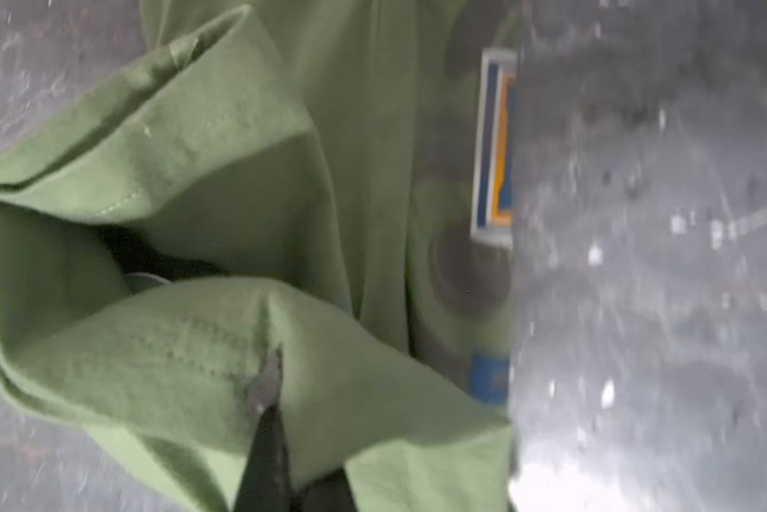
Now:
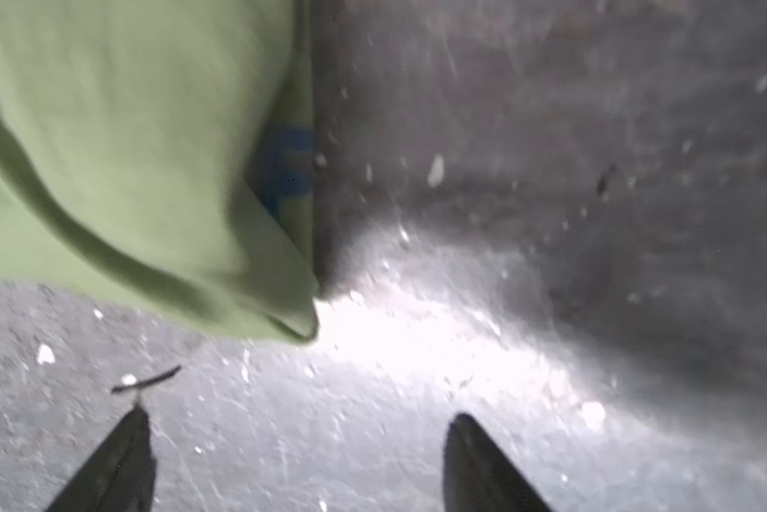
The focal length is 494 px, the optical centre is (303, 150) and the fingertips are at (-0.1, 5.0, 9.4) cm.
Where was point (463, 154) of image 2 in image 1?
[628, 383]
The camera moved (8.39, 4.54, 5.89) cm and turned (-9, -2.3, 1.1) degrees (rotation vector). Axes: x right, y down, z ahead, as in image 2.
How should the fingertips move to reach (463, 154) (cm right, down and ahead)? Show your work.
Same point in image 1: (628, 383)
Lens distortion: small
Corrected for the turn = (628, 383) rotated by (9, 2.3, -1.1) degrees = (641, 293)
Parallax in x = 641 - 463 = 178 px
Pixels from centre = 641 - 303 = 338 px
Depth = (focal length × move right - pixels from centre × move ahead) / parallax = (494 × 8.39 - 338 × 5.89) / 178 = (4144.66 - 1990.82) / 178 = 2153.84 / 178 = 12.1 cm
Right of the camera = (x - centre x) × depth / focal length = (463 - 303) × 12.1 / 494 = 3.9 cm
Down from the camera = (y - centre y) × depth / focal length = (154 - 150) × 12.1 / 494 = 0.1 cm
Offset = (right, down, depth) - fingertips = (3.9, 0.1, 12.1) - (-0.1, 5.0, 9.4) = (4.0, -4.9, 2.7) cm
Between the fingers? no
